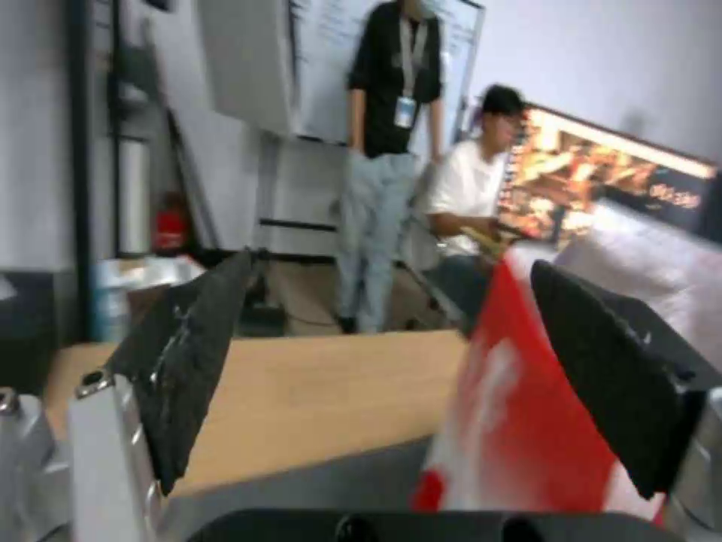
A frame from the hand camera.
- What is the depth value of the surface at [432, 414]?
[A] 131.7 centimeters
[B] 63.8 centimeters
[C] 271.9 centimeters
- B
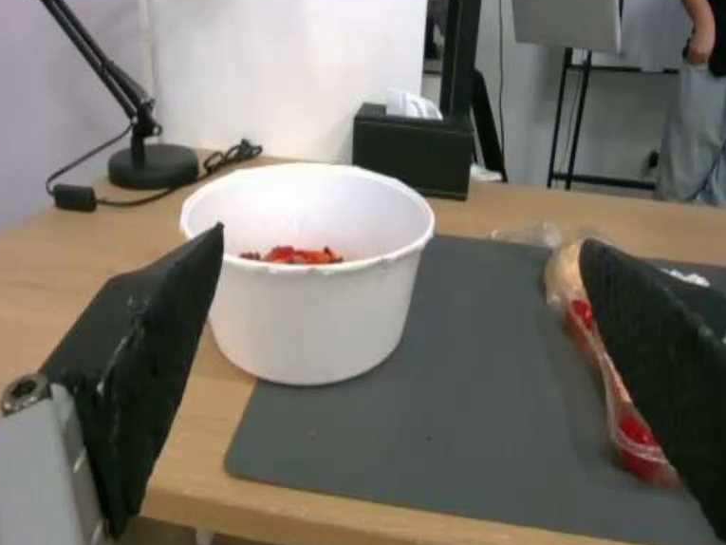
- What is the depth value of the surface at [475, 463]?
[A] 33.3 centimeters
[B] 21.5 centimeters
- A
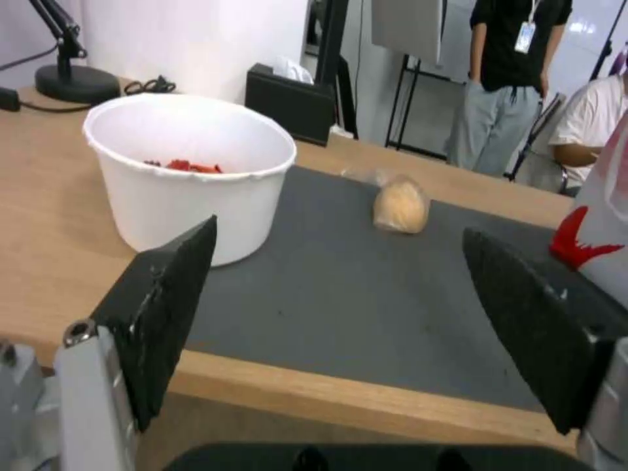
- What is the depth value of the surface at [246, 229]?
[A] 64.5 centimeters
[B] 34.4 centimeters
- B
